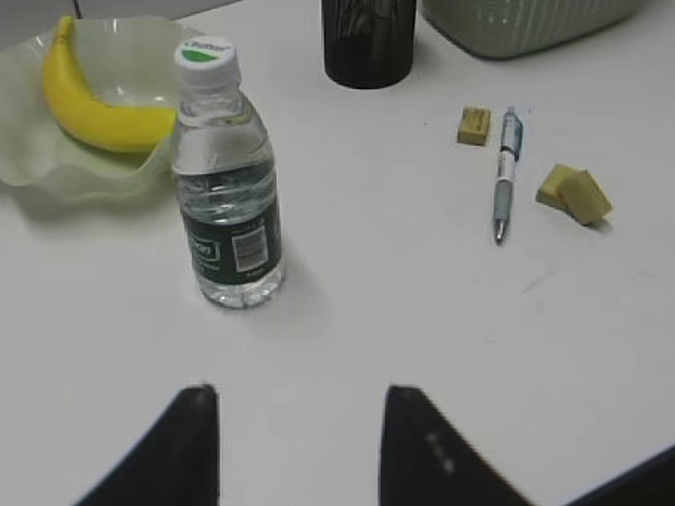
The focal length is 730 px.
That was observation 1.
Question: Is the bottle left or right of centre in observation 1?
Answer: left

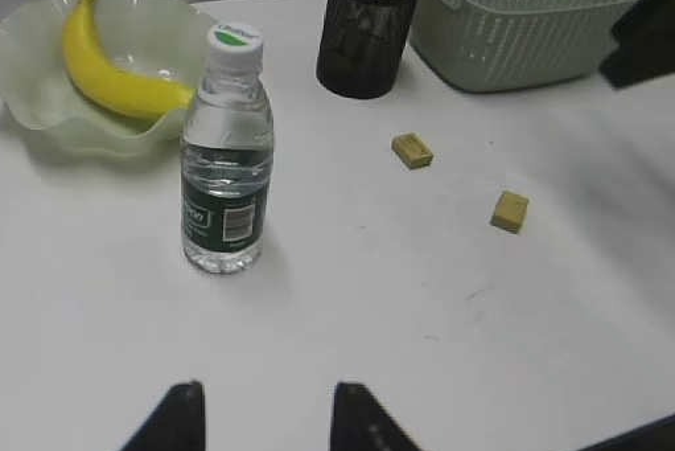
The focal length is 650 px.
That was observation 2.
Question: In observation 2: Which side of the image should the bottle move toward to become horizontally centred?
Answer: right

